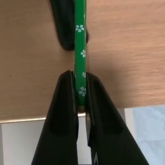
Prompt: From the camera, how far is the spot at pixel [17, 63] in inches?
Response: approx. 5.9 in

Prompt: Could you estimate how far the black utensil near [64, 16] is from the camera in inches?
Response: approx. 6.1 in

Prompt: dist the spot at pixel [141, 83] to the black utensil near [64, 16] in inches?
Response: approx. 3.4 in

Prompt: which one is more distant the spot at pixel [12, 135] or the spot at pixel [98, 33]
Response: the spot at pixel [12, 135]

Prompt: Compute the depth of the spot at pixel [20, 70] in camera coordinates. Report lengths in inches.
Response: approx. 5.9 in

Prompt: what depth is the spot at pixel [147, 54] at
Report lengths in inches.
Response: approx. 6.7 in

Prompt: What is the depth value of the spot at pixel [141, 83] in inches?
Response: approx. 6.5 in

